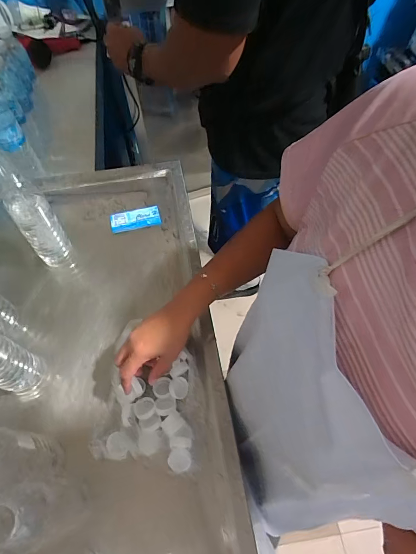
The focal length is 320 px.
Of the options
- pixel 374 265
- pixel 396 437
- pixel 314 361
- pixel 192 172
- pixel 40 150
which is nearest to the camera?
pixel 396 437

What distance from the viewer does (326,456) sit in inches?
10.26

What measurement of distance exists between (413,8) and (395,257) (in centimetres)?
162.4

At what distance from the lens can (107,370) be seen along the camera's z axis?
52.6cm

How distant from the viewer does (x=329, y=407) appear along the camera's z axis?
26.2 centimetres

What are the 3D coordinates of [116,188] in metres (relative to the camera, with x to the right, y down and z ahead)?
(-0.203, -0.196, 0.719)

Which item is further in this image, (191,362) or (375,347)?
(191,362)

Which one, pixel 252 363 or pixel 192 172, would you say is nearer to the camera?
pixel 252 363

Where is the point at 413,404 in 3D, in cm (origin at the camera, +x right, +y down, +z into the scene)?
(13.3, 8.3, 21.0)

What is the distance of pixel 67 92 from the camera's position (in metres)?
0.88

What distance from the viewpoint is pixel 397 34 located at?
4.274 feet

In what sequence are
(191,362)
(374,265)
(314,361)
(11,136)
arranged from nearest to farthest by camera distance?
(374,265) → (314,361) → (191,362) → (11,136)

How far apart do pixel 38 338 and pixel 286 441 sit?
455 millimetres

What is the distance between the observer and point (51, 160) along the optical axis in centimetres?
82.4

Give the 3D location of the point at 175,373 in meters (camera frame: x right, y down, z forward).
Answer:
(-0.050, 0.149, 0.504)

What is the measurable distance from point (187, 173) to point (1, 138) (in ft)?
4.29

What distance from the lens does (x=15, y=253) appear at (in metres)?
0.62

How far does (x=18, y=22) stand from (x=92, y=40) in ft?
0.95

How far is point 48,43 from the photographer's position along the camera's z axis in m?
1.00

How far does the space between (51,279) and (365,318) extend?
555mm

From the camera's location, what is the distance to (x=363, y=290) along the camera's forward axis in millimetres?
246

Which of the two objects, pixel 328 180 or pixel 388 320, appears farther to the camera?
pixel 328 180

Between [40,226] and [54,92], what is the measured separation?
0.52 metres
